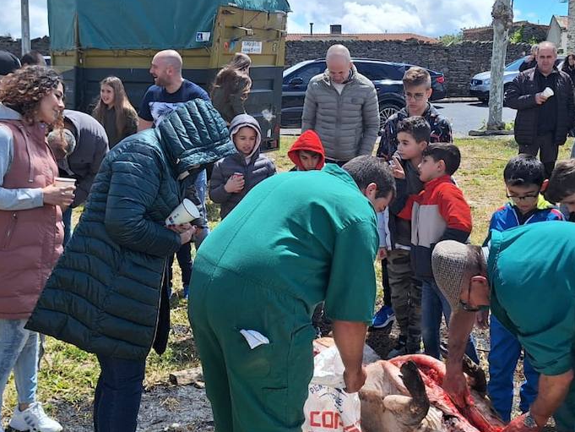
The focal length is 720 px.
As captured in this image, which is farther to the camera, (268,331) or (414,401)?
(414,401)

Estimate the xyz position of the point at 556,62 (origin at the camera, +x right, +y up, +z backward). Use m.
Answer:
(2.86, 1.64, -7.56)

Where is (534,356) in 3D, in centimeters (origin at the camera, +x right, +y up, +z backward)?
(80, -45, -234)

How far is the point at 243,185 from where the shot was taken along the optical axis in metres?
4.76

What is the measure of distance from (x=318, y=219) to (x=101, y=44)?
9.43m

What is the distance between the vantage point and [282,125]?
16.6 metres

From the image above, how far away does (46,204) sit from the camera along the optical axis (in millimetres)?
3263

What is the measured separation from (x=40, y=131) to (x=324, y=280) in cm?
171

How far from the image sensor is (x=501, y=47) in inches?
633

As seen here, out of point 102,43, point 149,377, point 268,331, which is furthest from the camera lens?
point 102,43

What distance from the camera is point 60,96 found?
3357 millimetres

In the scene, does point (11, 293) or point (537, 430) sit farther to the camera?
point (11, 293)

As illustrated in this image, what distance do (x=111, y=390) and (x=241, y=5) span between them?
27.9 feet

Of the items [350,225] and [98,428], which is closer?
[350,225]

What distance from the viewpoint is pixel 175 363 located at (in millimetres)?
4384

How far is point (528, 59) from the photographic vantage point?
979 cm

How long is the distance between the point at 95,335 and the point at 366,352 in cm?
178

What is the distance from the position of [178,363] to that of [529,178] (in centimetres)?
231

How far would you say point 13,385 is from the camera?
13.5ft

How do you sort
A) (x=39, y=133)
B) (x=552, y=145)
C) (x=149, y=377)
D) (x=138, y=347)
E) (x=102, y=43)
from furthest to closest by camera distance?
(x=102, y=43) → (x=552, y=145) → (x=149, y=377) → (x=39, y=133) → (x=138, y=347)

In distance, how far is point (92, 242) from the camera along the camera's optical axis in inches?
109

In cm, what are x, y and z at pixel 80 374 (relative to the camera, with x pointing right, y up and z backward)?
(-120, -92, -425)

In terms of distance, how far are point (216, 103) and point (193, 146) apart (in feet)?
13.3
